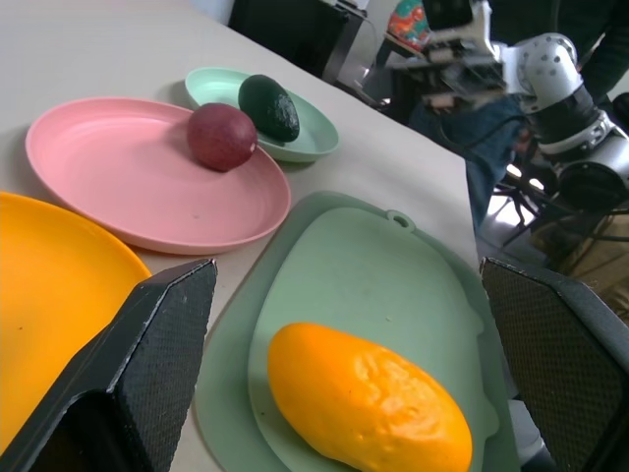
Input: Is the round purple-red fruit at 221,137 less than 10 centimetres out from the lens? Yes or no?
Output: No.
Input: Is the avocado at 270,107 less than 100 centimetres out from the lens? Yes or no?
Output: Yes.
Input: Is the pink plate at 148,176 less than 53 centimetres out from the lens? Yes or no?
Output: Yes.
Input: Is the spot at 243,367 less than 34 centimetres out from the lens? Yes or no?
Output: Yes.
